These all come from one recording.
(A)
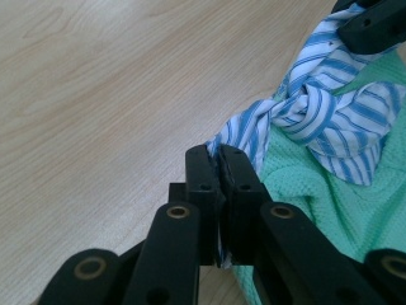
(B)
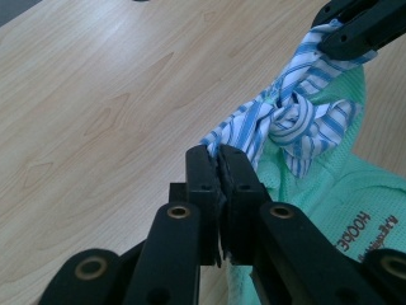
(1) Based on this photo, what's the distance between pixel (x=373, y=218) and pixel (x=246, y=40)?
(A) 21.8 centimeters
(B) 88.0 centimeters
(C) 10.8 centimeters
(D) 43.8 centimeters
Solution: (A)
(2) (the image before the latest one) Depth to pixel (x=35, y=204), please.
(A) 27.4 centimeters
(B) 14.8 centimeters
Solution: (B)
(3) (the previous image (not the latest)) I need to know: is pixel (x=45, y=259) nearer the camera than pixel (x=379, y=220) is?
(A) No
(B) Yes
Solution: (B)
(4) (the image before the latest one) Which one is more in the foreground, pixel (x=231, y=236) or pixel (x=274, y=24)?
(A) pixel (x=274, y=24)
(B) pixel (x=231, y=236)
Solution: (B)
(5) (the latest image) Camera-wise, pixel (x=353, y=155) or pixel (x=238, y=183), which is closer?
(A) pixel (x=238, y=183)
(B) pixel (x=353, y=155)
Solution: (A)
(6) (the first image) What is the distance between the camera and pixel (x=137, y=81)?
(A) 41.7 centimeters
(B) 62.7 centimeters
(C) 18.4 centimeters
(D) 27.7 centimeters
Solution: (C)
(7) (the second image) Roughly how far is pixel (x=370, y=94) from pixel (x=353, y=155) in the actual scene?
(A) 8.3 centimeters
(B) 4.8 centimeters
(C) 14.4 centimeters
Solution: (A)
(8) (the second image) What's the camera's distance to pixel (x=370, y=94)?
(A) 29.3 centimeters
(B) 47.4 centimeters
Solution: (A)
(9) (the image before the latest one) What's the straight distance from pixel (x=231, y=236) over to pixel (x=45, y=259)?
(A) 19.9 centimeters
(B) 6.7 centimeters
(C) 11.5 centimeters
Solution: (C)
